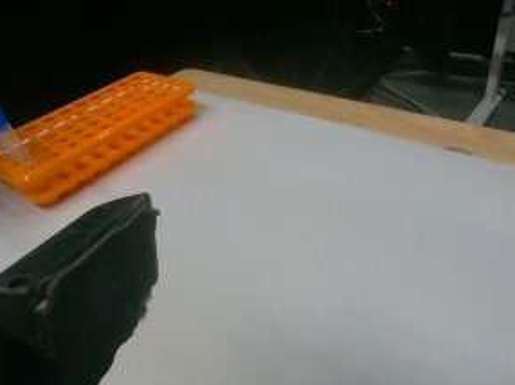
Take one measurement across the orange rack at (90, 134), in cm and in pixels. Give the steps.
Physical size ≈ 23.9 cm
Opposite edges: (3, 181), (193, 90)
Size in the image = √((193 − 3)² + (181 − 90)²) = 211 px
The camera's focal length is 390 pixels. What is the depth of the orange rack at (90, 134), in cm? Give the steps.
Distance = focal length × physical size / size in the image = 390 × 23.9 / 211 = 44.2 cm
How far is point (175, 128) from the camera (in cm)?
53.2
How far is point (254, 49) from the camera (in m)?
1.666
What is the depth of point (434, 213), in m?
0.358
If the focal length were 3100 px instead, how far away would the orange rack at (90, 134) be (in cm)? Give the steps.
Distance = focal length × physical size / size in the image = 3100 × 23.9 / 211 = 351.1 cm
